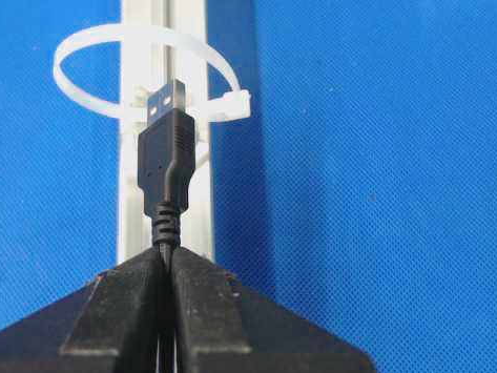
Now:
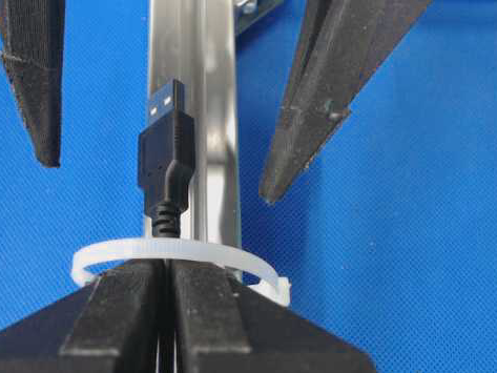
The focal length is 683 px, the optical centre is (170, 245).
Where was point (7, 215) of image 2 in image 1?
[2, 72]
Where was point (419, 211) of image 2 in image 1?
[374, 61]
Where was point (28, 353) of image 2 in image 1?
on the gripper
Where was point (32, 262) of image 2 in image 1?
[25, 110]
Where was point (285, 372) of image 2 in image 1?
on the gripper
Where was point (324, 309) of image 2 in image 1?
[288, 144]
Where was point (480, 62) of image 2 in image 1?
out of view
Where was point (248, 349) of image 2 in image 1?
on the gripper
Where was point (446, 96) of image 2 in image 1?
out of view
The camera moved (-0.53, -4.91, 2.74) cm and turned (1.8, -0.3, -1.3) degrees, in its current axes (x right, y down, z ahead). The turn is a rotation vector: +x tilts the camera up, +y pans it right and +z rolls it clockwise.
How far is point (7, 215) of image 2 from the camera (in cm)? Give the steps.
In image 1: (2, 72)
Lens distortion: small
With the camera's turn undone = (2, 72) rotated by (-1.8, 0.3, 1.3) degrees = (11, 91)
Shift in y = 91 - 215 = -124 px
Pixels from centre = 91 - 245 = -154 px
Depth = (focal length * move down - pixels from centre * move ahead) / shift = (683 * (-4.91) - (-154) * 2.74) / (-124) = (-3353.53 - (-421.96)) / (-124) = -2931.57 / (-124) = 23.6 cm
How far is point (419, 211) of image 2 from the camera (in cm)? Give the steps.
In image 1: (374, 61)
Lens distortion: small
With the camera's turn undone = (374, 61) rotated by (-1.8, 0.3, 1.3) degrees = (380, 88)
Shift in y = 88 - 211 = -123 px
Pixels from centre = 88 - 245 = -157 px
Depth = (focal length * move down - pixels from centre * move ahead) / shift = (683 * (-4.91) - (-157) * 2.74) / (-123) = (-3353.53 - (-430.18)) / (-123) = -2923.35 / (-123) = 23.8 cm
